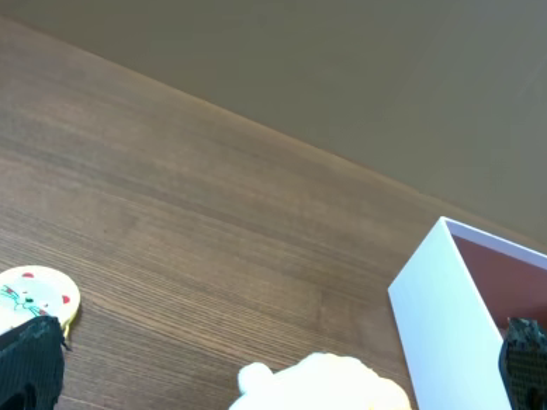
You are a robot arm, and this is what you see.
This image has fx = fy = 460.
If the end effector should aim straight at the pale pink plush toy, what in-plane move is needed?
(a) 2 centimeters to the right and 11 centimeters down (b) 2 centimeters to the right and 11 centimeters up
(a) 2 centimeters to the right and 11 centimeters down

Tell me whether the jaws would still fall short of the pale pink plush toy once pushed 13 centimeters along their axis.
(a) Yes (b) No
(b) No

